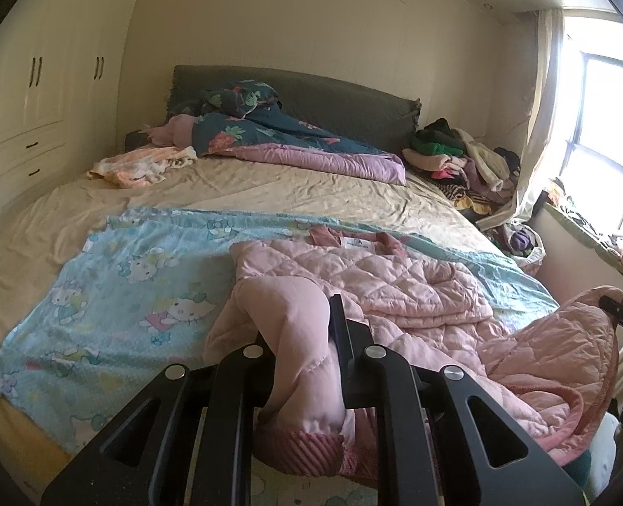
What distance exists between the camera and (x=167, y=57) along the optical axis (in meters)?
1.513

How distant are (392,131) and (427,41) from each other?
3.800 feet

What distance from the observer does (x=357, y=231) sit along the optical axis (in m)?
0.673

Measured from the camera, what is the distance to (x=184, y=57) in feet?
5.107

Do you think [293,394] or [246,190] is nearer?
[293,394]

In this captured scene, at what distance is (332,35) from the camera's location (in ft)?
5.301

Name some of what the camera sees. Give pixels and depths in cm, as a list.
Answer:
- bed [271, 186]: 93.4 cm
- peach cloth [140, 167]: 79.1 cm
- ribbed cuff [309, 445]: 5.1 cm
- grey headboard [354, 99]: 179.2 cm
- pink jacket [395, 284]: 41.4 cm

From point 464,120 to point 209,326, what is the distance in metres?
2.883

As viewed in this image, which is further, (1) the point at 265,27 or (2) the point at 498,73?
(2) the point at 498,73

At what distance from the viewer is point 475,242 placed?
86.8 cm

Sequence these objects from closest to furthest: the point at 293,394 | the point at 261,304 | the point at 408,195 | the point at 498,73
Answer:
the point at 293,394, the point at 261,304, the point at 408,195, the point at 498,73

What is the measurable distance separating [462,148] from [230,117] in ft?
5.622

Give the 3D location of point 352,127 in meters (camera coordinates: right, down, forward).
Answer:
(0.333, -1.019, 1.862)

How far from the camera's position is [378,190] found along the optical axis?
45.33 inches

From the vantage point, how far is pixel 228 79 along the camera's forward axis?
1597 mm

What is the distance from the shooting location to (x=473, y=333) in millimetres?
385

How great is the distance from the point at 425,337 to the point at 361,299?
0.133m

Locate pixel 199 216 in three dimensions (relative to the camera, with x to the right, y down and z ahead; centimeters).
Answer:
(-27.8, -8.8, 58.0)
